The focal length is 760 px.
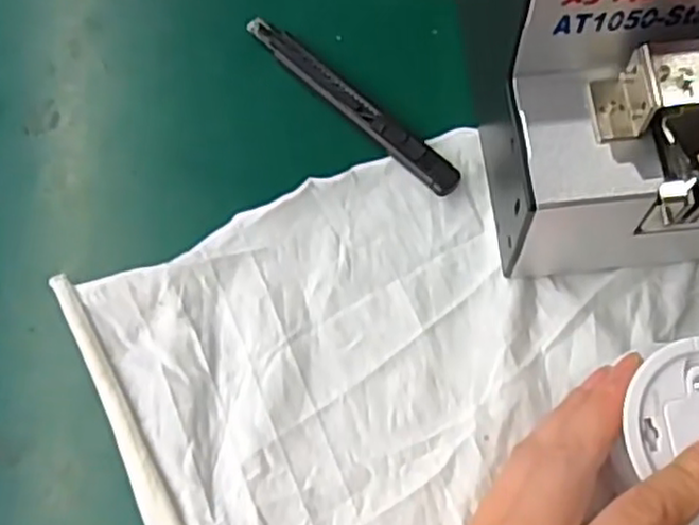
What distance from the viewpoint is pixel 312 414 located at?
32.9 centimetres

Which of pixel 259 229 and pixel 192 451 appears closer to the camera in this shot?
pixel 192 451

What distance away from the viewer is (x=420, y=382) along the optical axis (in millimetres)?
331

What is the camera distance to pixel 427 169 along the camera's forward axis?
0.356 m

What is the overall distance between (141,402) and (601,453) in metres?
0.190

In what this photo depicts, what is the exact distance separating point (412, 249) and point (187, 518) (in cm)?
15.0

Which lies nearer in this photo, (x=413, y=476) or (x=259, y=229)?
(x=413, y=476)

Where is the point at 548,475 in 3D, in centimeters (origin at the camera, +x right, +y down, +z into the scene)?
(7.2, 7.7, 27.1)

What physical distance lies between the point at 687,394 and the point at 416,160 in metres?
0.159

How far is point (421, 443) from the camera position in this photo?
32.1 centimetres

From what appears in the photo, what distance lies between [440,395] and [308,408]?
5.7 centimetres

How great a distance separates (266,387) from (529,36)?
18.0 centimetres

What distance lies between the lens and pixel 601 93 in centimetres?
28.3

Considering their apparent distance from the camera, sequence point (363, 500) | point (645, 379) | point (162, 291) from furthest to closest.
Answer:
1. point (162, 291)
2. point (363, 500)
3. point (645, 379)

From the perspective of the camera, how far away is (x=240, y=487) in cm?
31.9

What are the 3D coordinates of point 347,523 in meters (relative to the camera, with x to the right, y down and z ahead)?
(-0.001, 0.107, 0.313)

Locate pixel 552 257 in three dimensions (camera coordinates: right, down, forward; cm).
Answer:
(9.3, -0.2, 34.2)

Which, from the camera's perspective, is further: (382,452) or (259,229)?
(259,229)

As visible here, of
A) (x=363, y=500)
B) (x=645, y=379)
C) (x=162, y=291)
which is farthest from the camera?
(x=162, y=291)

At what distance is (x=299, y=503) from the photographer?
31.7 centimetres

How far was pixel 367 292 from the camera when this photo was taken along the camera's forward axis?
1.141ft

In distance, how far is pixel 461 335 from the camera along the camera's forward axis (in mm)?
338

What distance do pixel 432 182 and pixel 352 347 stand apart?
0.282ft
